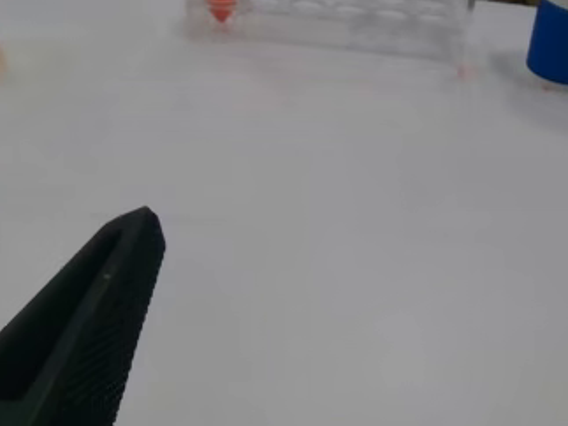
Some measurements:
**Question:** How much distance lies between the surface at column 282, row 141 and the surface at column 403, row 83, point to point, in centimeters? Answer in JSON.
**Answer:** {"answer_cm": 13.5}

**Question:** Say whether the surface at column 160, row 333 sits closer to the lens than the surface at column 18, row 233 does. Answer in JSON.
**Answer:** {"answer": true}

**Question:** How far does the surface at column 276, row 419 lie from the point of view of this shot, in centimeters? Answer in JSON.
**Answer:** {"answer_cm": 24.4}

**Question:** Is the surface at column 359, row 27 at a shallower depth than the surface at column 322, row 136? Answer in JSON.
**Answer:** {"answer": false}

